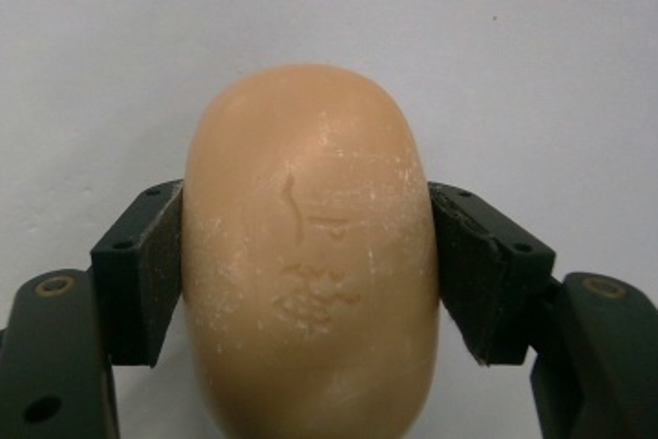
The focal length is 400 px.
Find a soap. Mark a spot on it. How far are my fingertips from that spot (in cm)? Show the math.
Where the fingertips would meet: pixel (297, 202), depth ≈ 10.8 cm
Soap: pixel (309, 271), depth ≈ 7.8 cm
Ahead = object depth − fingertip depth = 7.8 − 10.8 = -3.0 cm
Right of the fingertips ≈ 0.1 cm
Down from the fingertips ≈ 1.5 cm
Total distance = √(ahead² + right² + down²) = √((-3.0)² + 0.1² + 1.5²) = 3.4 cm
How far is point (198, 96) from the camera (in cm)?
13.2
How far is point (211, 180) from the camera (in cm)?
8.7
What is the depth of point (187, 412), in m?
0.114
